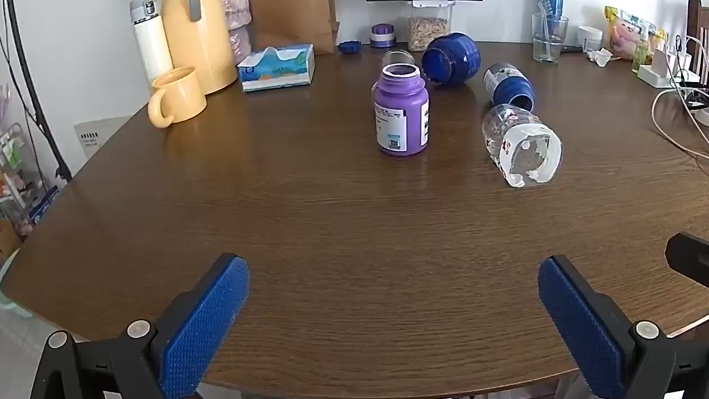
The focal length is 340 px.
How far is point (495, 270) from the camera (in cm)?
26.8
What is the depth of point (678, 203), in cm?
30.8
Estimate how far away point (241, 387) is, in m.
0.185
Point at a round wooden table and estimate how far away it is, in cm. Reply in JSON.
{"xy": [339, 237], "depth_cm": 30.7}
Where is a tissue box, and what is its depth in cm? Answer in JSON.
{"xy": [278, 68], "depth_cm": 58.0}
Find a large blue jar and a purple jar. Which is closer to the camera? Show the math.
Large blue jar: at (451, 59), depth ≈ 53.1 cm
Purple jar: at (402, 111), depth ≈ 37.6 cm
Depths: 37.6 < 53.1
Closer: purple jar
